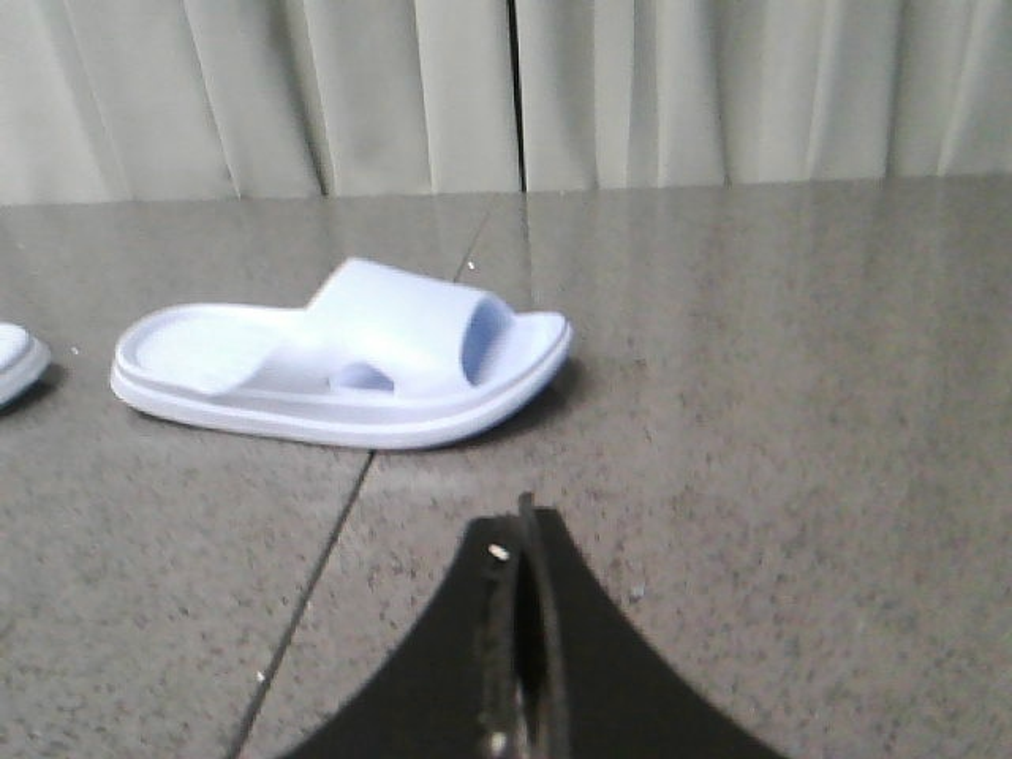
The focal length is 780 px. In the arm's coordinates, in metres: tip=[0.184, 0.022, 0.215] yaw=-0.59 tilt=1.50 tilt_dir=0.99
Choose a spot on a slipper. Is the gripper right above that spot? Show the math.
Slipper: at (399, 359)
Going straight down, the gripper lands: below the image
Offset right in the image ~ -0.059 m
Offset up in the image ~ 0.235 m
Image right, in the arm's axes = (cos(yaw), sin(yaw)) = (cos(-0.59), sin(-0.59)) = (0.831, -0.556)
Image up, in the arm's axes = (-sin(yaw), cos(yaw)) = (0.556, 0.831)
Move = offset right * image right + offset up * image up = -0.059 * (0.831, -0.556) + 0.235 * (0.556, 0.831) = (0.082, 0.228) m
Goal = tip + move = (0.184, 0.022) + (0.082, 0.228) = (0.266, 0.250) m
Distance to move = sqrt(0.082**2 + 0.228**2) = 0.242 m
Lined up (within 0.02 m)? 0.242 >= 0.02, so no
